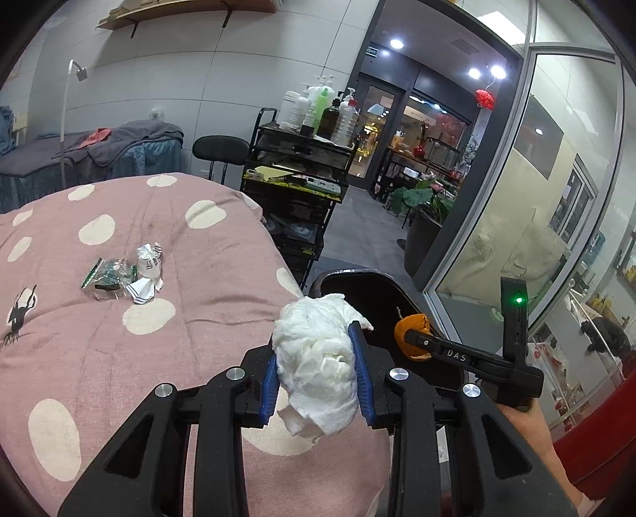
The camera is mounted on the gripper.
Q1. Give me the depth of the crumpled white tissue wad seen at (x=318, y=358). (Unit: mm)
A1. 87 mm

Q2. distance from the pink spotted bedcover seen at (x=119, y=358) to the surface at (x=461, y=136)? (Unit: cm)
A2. 530.3 cm

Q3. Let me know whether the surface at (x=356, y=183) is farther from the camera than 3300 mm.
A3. Yes

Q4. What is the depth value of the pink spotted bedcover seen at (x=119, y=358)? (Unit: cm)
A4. 14.7 cm

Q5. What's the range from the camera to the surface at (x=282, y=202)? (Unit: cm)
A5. 88.0 cm

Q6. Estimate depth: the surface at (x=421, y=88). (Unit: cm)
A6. 321.9 cm

